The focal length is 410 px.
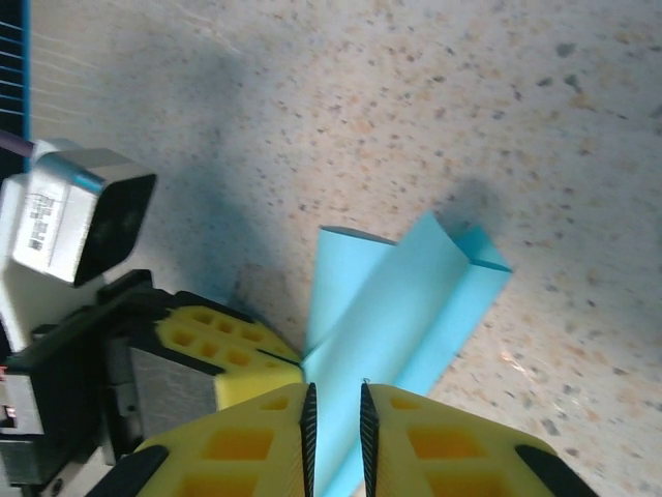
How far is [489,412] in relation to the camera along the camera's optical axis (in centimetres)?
12.7

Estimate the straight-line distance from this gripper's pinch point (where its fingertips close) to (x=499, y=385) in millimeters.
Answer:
60

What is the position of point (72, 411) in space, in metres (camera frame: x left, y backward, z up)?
(0.095, -0.146, -0.058)

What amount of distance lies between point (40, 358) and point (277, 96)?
0.462 feet

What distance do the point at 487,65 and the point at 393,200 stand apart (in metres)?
0.052

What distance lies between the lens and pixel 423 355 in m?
0.141

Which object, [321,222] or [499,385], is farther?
[321,222]

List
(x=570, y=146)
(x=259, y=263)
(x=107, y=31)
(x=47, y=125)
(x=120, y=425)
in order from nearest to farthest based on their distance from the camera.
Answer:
(x=570, y=146) → (x=120, y=425) → (x=259, y=263) → (x=107, y=31) → (x=47, y=125)

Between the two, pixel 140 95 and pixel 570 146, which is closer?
pixel 570 146

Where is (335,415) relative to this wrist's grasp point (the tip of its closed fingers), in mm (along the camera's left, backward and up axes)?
(0, -69, -31)

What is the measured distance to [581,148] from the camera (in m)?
0.108

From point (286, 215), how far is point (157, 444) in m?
0.132

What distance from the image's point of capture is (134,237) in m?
0.169

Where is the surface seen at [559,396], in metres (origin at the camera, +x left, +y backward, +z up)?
(-0.064, -0.113, -0.041)

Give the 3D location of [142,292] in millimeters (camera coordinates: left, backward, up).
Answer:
(89, -188, -19)

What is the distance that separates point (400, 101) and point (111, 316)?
0.142 meters

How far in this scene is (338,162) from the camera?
0.542ft

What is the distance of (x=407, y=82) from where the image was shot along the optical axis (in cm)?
14.3

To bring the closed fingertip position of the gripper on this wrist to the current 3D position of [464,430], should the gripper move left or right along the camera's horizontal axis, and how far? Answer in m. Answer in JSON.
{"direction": "right", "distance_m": 0.021}

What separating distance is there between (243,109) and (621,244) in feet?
0.571

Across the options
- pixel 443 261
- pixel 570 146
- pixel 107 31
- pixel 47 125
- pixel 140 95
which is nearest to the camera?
pixel 570 146

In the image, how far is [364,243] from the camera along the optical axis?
0.516 ft

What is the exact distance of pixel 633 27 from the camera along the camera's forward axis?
10.0 cm

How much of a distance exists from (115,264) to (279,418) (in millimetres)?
120

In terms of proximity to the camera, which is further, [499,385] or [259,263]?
[259,263]

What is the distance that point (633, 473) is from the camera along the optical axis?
10.3 cm

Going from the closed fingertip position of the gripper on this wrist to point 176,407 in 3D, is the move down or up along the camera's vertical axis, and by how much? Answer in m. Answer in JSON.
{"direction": "down", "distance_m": 0.023}
